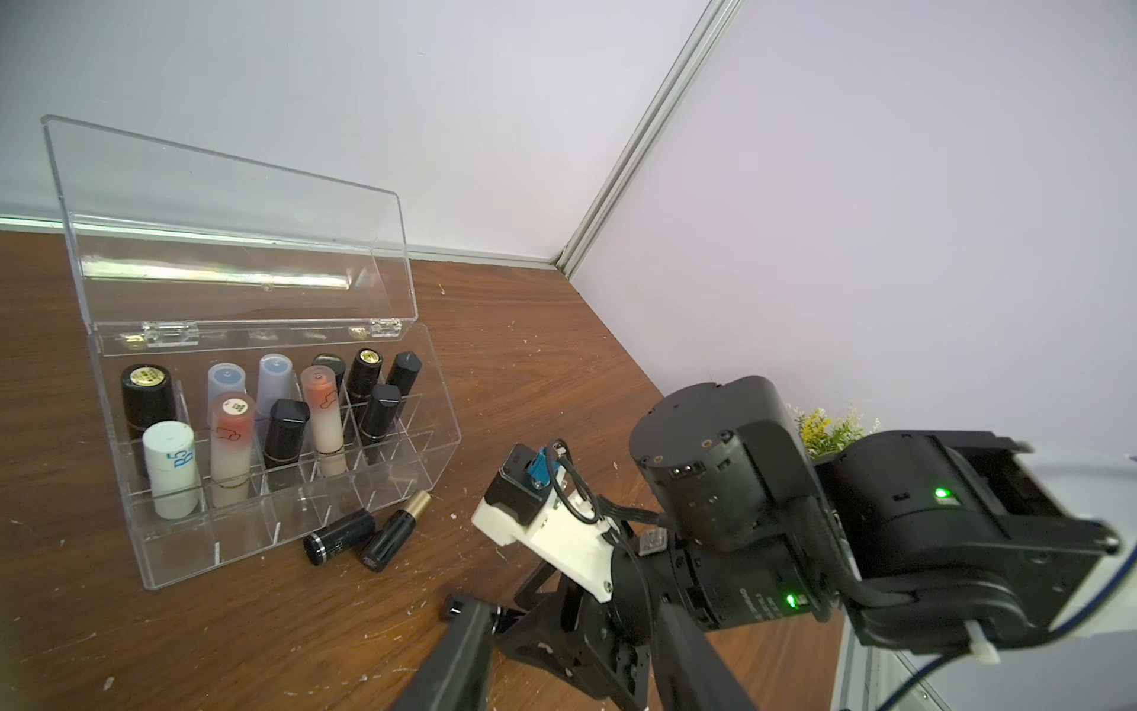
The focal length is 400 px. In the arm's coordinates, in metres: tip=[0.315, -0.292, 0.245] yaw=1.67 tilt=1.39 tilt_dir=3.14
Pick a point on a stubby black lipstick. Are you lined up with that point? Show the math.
Stubby black lipstick: at (340, 535)
Where the gripper would land if lowered vertically: below the picture
Error right in the picture ≈ -0.062 m
Error up in the picture ≈ 0.113 m
Picture right, in the arm's axes = (cos(yaw), sin(yaw)) = (cos(1.67), sin(1.67)) = (-0.099, 0.995)
Picture up, in the arm's axes = (-sin(yaw), cos(yaw)) = (-0.995, -0.099)
Move = error right × picture right + error up × picture up = -0.062 × (-0.099, 0.995) + 0.113 × (-0.995, -0.099) = (-0.106, -0.073) m
Goal = tip + move = (0.315, -0.292) + (-0.106, -0.073) = (0.209, -0.365) m
Distance to move = √((-0.106)² + (-0.073)²) = 0.129 m
Lined up (within 0.02 m)? 0.129 ≥ 0.02, so no
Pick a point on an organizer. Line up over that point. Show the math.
Organizer: at (185, 547)
Where the gripper would land if lowered vertically: below the picture
Error right in the picture ≈ -0.138 m
Error up in the picture ≈ 0.087 m
Picture right, in the arm's axes = (cos(yaw), sin(yaw)) = (cos(1.67), sin(1.67)) = (-0.099, 0.995)
Picture up, in the arm's axes = (-sin(yaw), cos(yaw)) = (-0.995, -0.099)
Move = error right × picture right + error up × picture up = -0.138 × (-0.099, 0.995) + 0.087 × (-0.995, -0.099) = (-0.073, -0.146) m
Goal = tip + move = (0.315, -0.292) + (-0.073, -0.146) = (0.242, -0.438) m
Distance to move = √((-0.073)² + (-0.146)²) = 0.163 m
Lined up to begin with (within 0.02 m)? 0.163 ≥ 0.02, so no
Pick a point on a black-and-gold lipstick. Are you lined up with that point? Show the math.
Black-and-gold lipstick: at (393, 530)
Where the gripper would land if lowered vertically: below the picture
Error right in the picture ≈ -0.030 m
Error up in the picture ≈ 0.125 m
Picture right, in the arm's axes = (cos(yaw), sin(yaw)) = (cos(1.67), sin(1.67)) = (-0.099, 0.995)
Picture up, in the arm's axes = (-sin(yaw), cos(yaw)) = (-0.995, -0.099)
Move = error right × picture right + error up × picture up = -0.030 × (-0.099, 0.995) + 0.125 × (-0.995, -0.099) = (-0.121, -0.042) m
Goal = tip + move = (0.315, -0.292) + (-0.121, -0.042) = (0.194, -0.334) m
Distance to move = √((-0.121)² + (-0.042)²) = 0.128 m
Lined up (within 0.02 m)? 0.128 ≥ 0.02, so no
